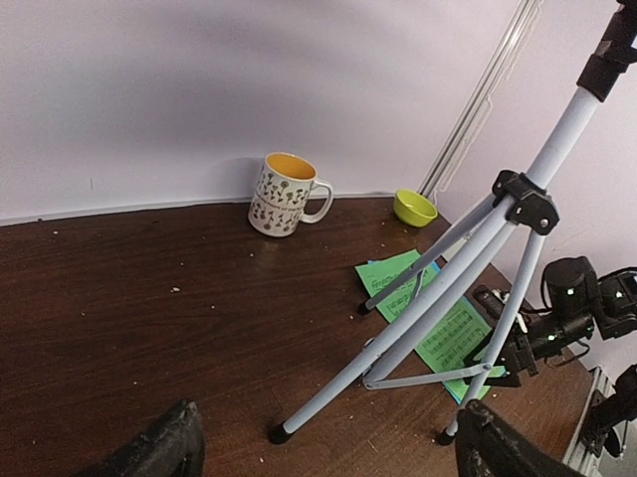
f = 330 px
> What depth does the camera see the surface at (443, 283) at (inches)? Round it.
9 in
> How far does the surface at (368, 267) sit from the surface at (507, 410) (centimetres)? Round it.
35 cm
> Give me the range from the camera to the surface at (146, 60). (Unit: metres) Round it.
0.36 m
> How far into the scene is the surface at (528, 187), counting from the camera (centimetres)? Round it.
20 cm
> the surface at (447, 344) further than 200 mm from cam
Yes
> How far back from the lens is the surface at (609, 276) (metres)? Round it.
0.36 m
